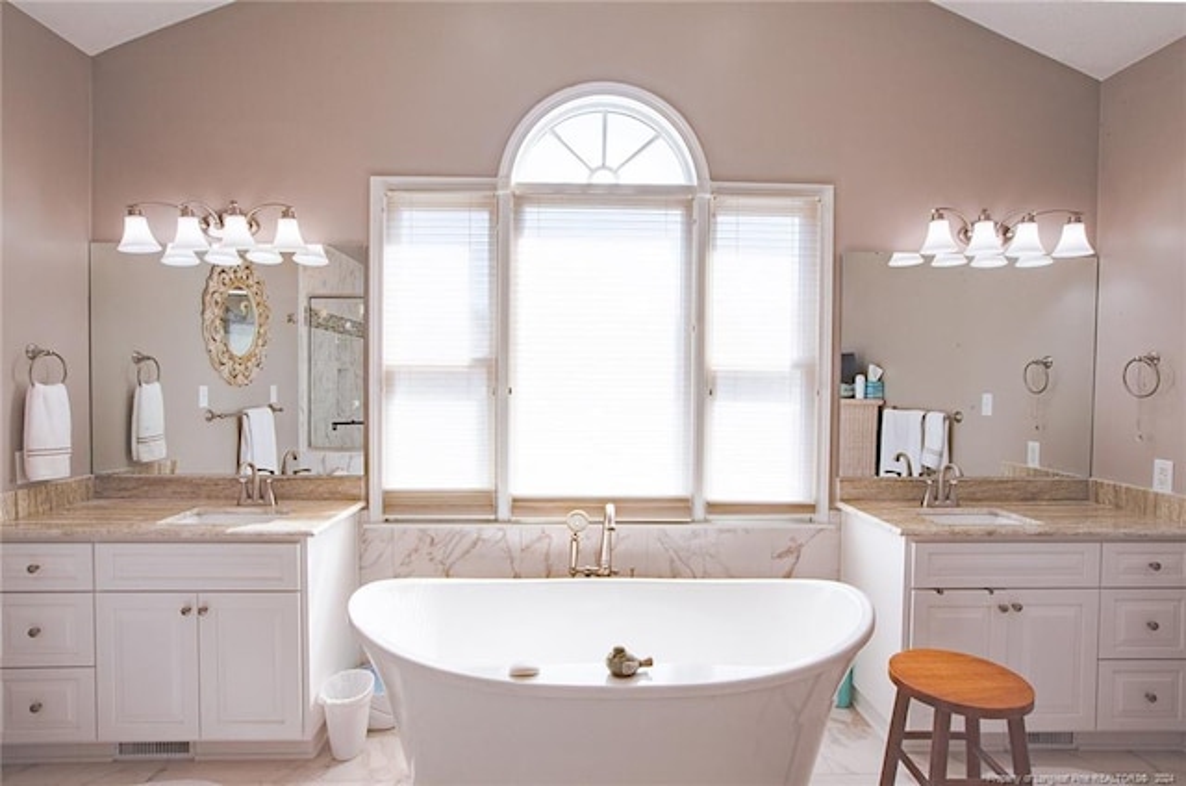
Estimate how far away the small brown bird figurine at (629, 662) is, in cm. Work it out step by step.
Opposite edges: (605, 662), (653, 662)
Physical size ≈ 13.3 cm
Apparent size = 653 - 605 = 48 px
Focal length ≈ 700 px
Distance = focal length · physical size / apparent size = 700 · 13.3 / 48 = 194.0 cm
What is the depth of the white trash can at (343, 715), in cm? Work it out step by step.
Opposite edges: (352, 668), (338, 761)
Physical size ≈ 32.9 cm
Apparent size = √((352 - 338)² + (761 - 668)²) = 94 px
Distance = focal length · physical size / apparent size = 700 · 32.9 / 94 = 245.0 cm
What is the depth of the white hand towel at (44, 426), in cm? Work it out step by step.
Opposite edges: (47, 384), (47, 480)
Physical size ≈ 34.7 cm
Apparent size = 480 - 384 = 96 px
Distance = focal length · physical size / apparent size = 700 · 34.7 / 96 = 253.0 cm
